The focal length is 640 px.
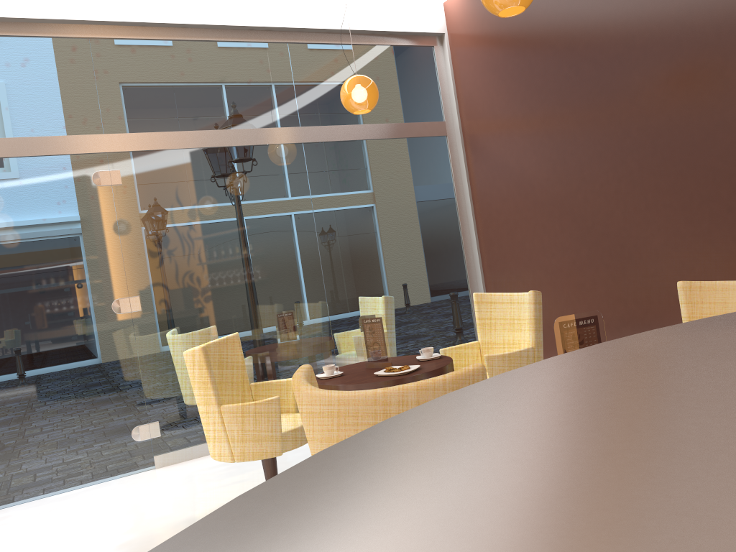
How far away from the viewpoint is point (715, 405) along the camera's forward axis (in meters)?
0.67

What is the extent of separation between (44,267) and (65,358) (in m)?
0.70

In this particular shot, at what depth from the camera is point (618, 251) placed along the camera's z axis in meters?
4.78

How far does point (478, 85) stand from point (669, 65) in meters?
2.14

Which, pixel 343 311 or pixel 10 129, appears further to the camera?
pixel 343 311

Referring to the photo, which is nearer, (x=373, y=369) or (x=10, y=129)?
(x=373, y=369)

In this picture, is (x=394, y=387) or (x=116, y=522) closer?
(x=394, y=387)

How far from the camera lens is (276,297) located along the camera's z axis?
5495mm

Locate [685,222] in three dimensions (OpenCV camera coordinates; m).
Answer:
(2.09, -0.35, 4.20)

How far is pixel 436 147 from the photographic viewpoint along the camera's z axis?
630 cm

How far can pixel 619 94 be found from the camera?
4.56m

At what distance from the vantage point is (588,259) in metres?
5.07

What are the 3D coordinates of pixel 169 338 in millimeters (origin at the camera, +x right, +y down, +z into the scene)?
(-1582, 502, 5091)

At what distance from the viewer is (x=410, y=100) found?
6.20 metres

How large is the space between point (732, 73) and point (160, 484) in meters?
4.57

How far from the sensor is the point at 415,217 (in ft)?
20.2

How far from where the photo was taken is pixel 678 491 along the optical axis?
18.6 inches

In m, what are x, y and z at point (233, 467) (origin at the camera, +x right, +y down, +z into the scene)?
(-0.99, 1.41, 4.70)

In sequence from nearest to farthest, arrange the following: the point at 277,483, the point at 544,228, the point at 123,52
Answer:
the point at 277,483
the point at 123,52
the point at 544,228

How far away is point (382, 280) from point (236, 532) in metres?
5.44

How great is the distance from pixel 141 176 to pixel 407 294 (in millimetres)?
2576

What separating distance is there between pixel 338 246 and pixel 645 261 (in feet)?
8.42

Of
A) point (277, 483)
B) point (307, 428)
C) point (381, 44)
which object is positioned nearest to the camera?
point (277, 483)
